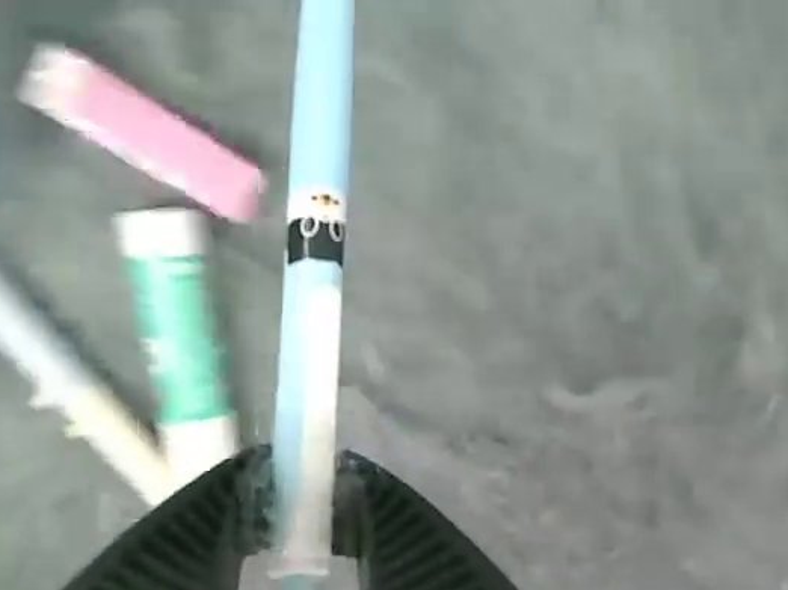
> I need to know which of the pink eraser and the light blue pen located at (317,257) is farther from the camera.
The pink eraser
> So how long's the pink eraser? A rough figure will do. Write numbers in words.
Seven centimetres
> Am I right that the pink eraser is wider than 4 centimetres? Answer yes or no.
No
